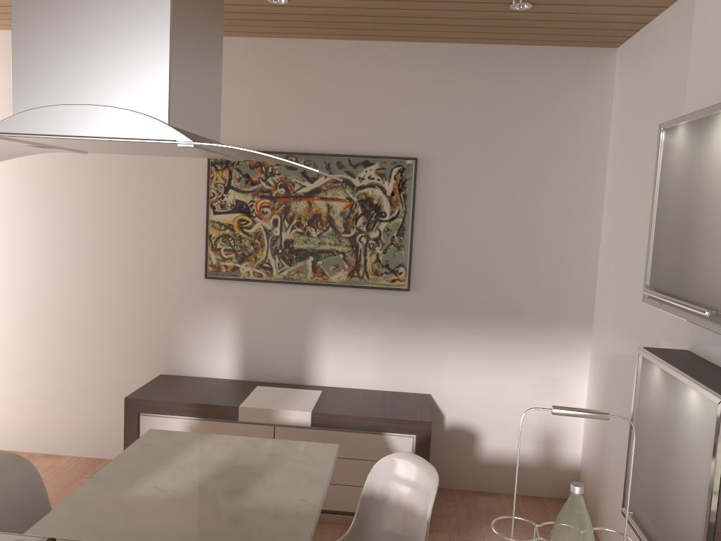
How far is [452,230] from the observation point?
3.75 meters

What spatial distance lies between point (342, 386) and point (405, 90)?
6.04 feet

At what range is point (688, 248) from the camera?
70.7 inches

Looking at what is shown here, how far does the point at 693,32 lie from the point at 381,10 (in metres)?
1.47

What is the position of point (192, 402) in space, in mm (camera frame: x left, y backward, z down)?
(925, -3441, 728)

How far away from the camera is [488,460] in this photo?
3869 mm

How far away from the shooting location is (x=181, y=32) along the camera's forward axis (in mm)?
961

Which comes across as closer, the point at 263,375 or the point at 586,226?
the point at 586,226

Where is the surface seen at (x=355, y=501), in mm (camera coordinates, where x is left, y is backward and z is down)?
(29, -3404, 1257)

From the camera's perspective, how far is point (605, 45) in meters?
3.53

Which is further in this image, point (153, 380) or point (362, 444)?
point (153, 380)

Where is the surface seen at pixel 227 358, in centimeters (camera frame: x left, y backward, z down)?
(84, -395, 55)

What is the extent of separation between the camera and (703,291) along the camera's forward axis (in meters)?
1.69

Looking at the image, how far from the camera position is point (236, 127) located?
380cm

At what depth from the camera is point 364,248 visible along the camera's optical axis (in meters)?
3.79

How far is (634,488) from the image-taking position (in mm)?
2100

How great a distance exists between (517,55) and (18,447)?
402 cm

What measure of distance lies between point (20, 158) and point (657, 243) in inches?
146

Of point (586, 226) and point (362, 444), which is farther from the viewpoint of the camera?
point (586, 226)

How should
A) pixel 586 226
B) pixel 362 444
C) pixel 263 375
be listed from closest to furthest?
pixel 362 444 → pixel 586 226 → pixel 263 375

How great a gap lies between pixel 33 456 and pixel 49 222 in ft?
5.01

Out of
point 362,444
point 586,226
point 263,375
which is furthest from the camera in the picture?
point 263,375

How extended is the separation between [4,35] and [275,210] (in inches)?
79.1
